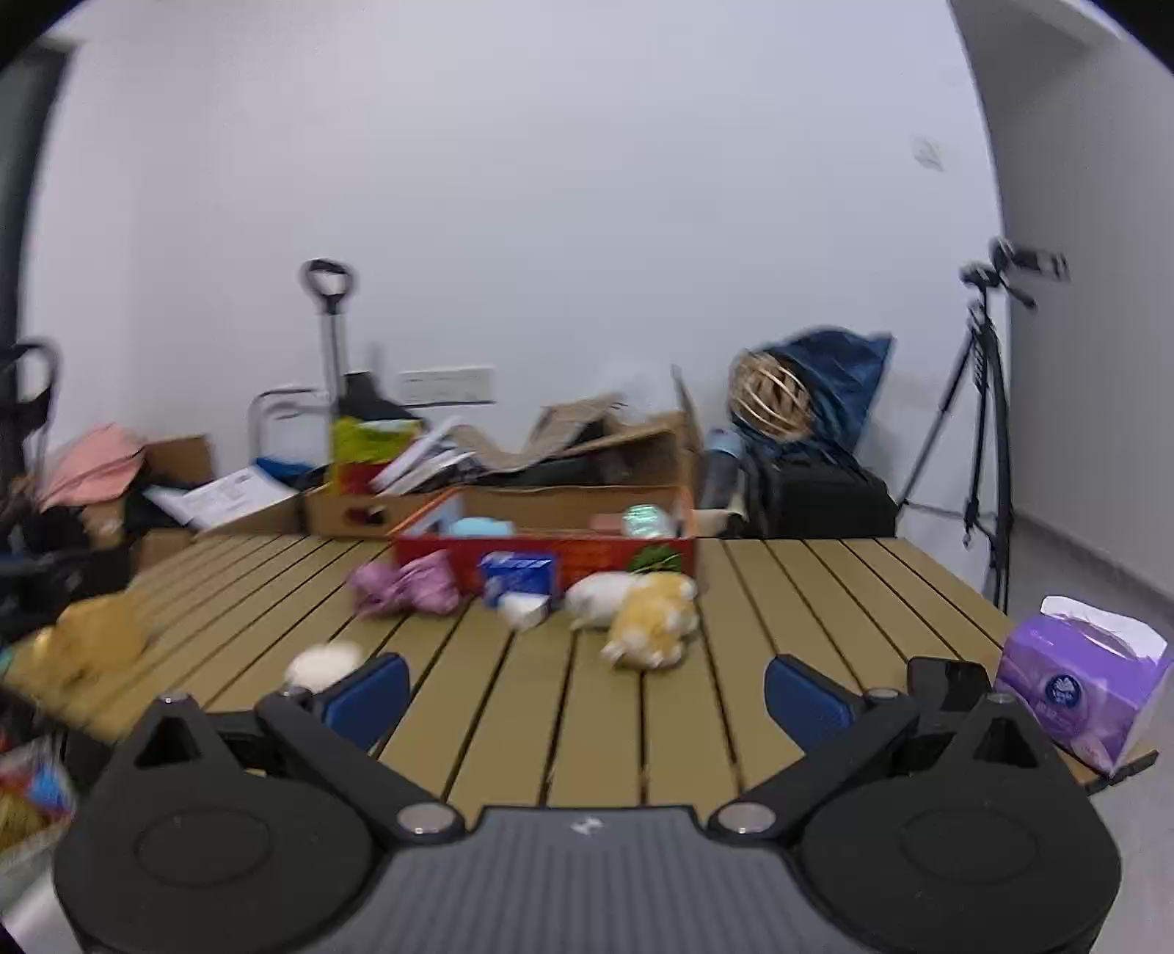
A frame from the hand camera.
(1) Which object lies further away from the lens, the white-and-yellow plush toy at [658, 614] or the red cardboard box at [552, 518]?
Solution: the red cardboard box
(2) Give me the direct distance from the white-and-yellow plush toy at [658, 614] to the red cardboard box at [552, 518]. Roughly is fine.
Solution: 38 centimeters
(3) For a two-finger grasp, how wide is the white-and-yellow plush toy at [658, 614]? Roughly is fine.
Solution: 6 centimeters
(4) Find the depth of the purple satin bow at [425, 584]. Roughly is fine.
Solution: 53 centimeters
